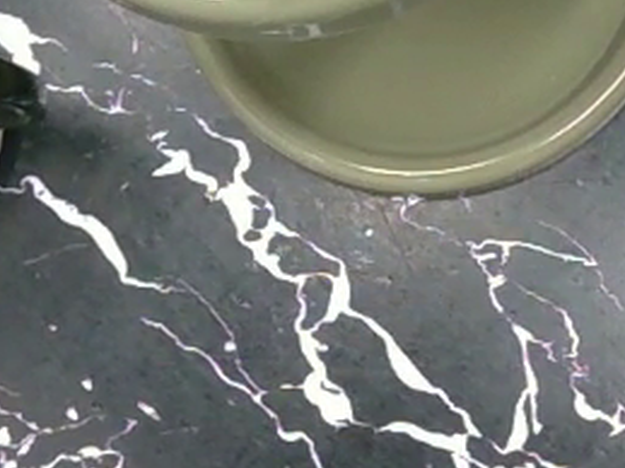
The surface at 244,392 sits 14.0 in from the camera.
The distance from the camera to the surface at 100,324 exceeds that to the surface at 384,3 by 6.3 in.
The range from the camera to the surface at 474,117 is 13.4 in.
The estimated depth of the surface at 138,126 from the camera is 14.4 in.
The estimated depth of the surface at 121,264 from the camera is 14.4 in.
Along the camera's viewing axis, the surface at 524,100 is 13.3 in out.
